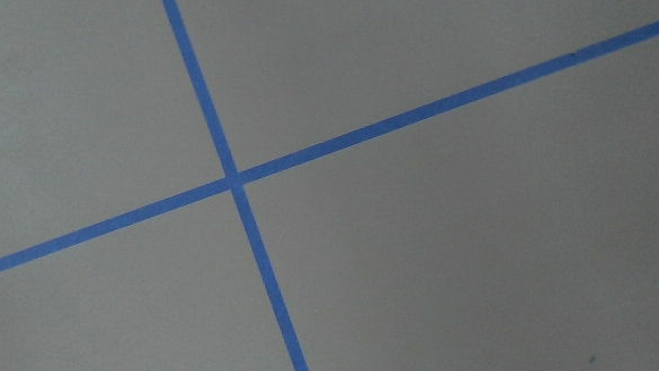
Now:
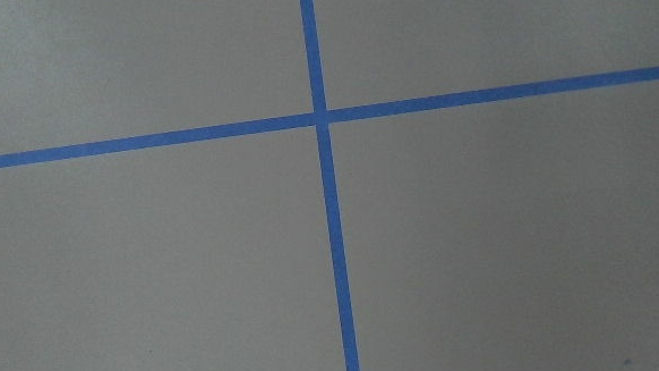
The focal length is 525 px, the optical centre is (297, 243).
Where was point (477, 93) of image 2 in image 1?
[384, 123]
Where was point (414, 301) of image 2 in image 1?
[366, 344]
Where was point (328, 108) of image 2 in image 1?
[239, 170]
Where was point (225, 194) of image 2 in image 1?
[157, 277]
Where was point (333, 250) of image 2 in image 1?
[275, 310]
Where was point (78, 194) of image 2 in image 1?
[14, 307]
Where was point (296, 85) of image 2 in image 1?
[202, 153]
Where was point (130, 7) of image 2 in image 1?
[24, 110]
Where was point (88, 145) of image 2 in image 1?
[13, 257]
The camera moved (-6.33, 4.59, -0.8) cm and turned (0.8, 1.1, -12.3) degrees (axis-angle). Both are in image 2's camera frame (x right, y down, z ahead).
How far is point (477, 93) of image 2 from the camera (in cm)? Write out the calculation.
Match in image 1: (384, 123)
Lens distortion: small
Corrected for the turn = (384, 123) rotated by (-0.8, -1.1, 12.3) degrees = (396, 151)
Parallax in x = 396 - 477 = -81 px
Pixels from centre = 396 - 297 = 99 px
Depth = (focal length × move right - pixels from centre × move ahead) / parallax = (525 × (-6.33) - 99 × (-0.8)) / (-81) = (-3323.25 - (-79.2)) / (-81) = -3244.05 / (-81) = 40.1 cm
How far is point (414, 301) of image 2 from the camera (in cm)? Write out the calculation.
Match in image 1: (366, 344)
Lens distortion: small
Corrected for the turn = (366, 344) rotated by (-0.8, -1.1, 12.3) degrees = (332, 363)
Parallax in x = 332 - 414 = -82 px
Pixels from centre = 332 - 297 = 35 px
Depth = (focal length × move right - pixels from centre × move ahead) / parallax = (525 × (-6.33) - 35 × (-0.8)) / (-82) = (-3323.25 - (-28)) / (-82) = -3295.25 / (-82) = 40.2 cm
